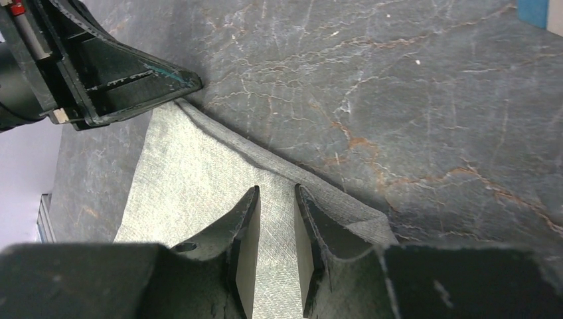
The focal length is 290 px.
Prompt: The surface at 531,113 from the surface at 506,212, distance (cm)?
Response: 3.7

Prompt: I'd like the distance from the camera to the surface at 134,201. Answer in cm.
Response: 28.8

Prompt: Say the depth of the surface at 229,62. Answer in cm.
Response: 21.9

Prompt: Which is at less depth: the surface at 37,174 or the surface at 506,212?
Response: surface at 506,212

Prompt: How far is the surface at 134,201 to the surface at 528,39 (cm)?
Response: 31.2

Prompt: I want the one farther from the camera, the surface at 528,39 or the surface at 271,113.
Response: surface at 271,113

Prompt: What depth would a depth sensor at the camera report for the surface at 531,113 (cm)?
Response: 10.1

